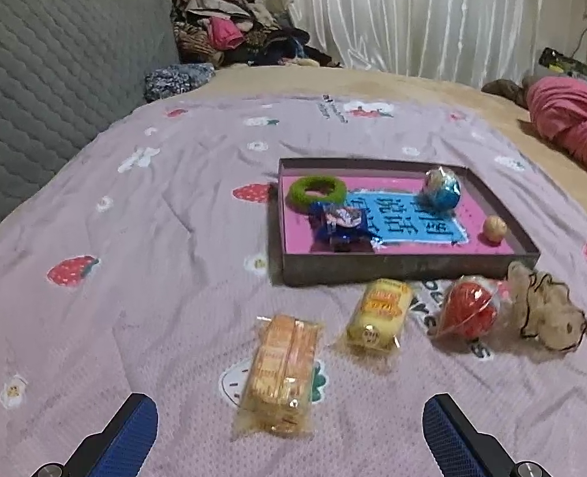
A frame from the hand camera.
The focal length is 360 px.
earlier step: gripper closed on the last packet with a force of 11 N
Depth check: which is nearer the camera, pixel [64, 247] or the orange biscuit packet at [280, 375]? the orange biscuit packet at [280, 375]
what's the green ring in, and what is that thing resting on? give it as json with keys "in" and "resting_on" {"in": "shallow box", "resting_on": "bedspread"}
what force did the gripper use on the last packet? 11 N
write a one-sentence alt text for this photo a bed with a patterned cover holds a shallow open box and several wrapped items, with gripper fingers at the bottom corners.
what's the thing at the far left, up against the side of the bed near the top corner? a grey padded panel, like a headboard
